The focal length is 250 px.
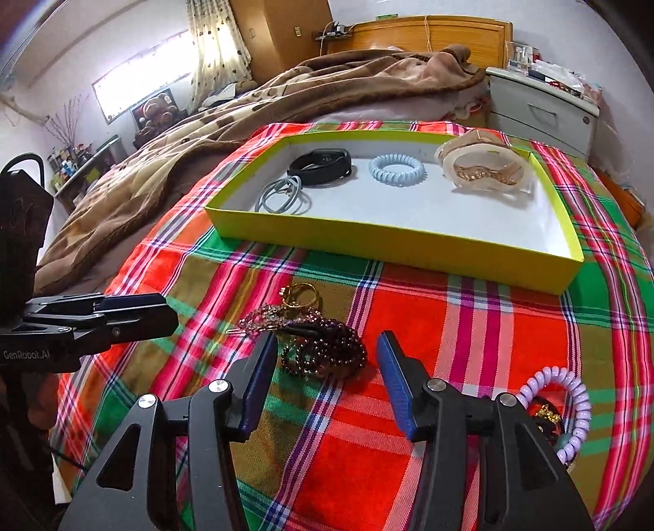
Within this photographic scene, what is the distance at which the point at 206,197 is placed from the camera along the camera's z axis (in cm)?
27.1

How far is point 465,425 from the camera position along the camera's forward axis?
0.055 meters

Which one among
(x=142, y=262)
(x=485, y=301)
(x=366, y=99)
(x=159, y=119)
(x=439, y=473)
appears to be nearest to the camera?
(x=439, y=473)

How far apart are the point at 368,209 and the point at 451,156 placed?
8.5 cm

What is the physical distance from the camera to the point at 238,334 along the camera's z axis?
0.476ft

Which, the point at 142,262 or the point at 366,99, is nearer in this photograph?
the point at 142,262

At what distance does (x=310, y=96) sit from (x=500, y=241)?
54.1cm

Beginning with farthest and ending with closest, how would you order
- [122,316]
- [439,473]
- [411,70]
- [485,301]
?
[411,70]
[485,301]
[122,316]
[439,473]

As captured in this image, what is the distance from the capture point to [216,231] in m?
0.219

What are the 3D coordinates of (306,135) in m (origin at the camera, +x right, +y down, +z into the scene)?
(-0.021, -0.159, 0.257)

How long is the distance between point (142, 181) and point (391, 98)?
72.0 centimetres

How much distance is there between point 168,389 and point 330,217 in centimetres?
17.1

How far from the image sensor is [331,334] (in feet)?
0.373

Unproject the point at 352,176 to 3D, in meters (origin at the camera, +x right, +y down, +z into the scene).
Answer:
(0.026, -0.093, 0.225)

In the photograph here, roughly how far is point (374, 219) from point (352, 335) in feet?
0.321

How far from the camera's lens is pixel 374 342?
0.124 m

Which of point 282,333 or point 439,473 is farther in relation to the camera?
point 282,333

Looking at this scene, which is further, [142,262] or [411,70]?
[411,70]

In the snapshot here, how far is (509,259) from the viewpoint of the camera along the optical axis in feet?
0.356

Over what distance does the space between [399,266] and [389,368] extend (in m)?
0.073

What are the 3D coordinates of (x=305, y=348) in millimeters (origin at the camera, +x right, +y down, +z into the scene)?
(-9, 35, 115)

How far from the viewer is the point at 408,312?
12.9 cm

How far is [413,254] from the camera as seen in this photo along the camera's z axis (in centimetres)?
13.8
